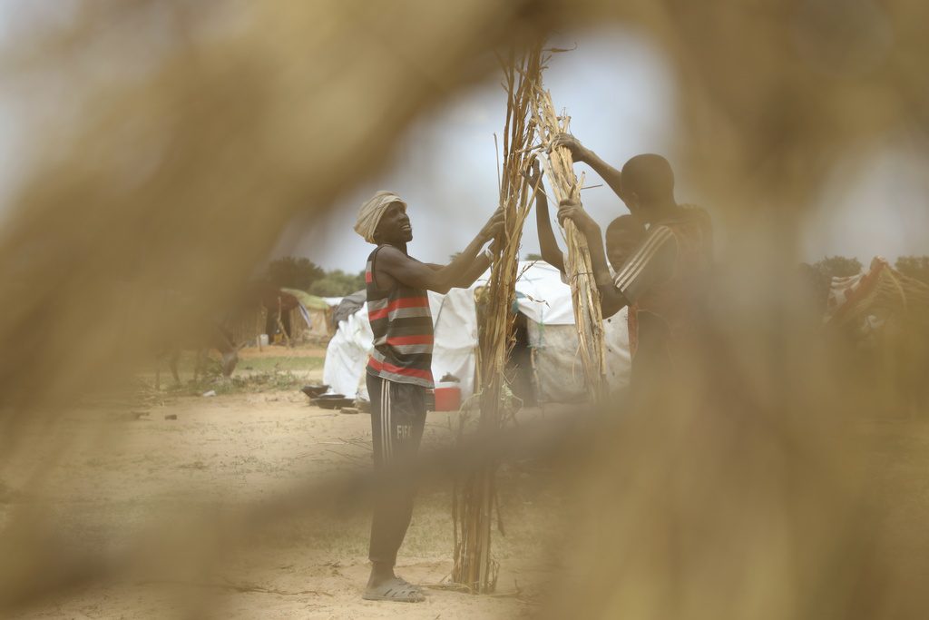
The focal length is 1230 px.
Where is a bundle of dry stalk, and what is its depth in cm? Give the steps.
Pixel: (500, 324)
Endpoints: (470, 588), (530, 49)
Apparent size = sqrt((530 - 470)^2 + (588 - 49)^2) = 542 px
True size ≈ 214.1 cm
Depth = focal length * true size / apparent size = 1230 * 214.1 / 542 = 485.9 cm
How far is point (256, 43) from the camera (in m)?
2.420
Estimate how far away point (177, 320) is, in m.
2.412
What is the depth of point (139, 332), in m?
2.399
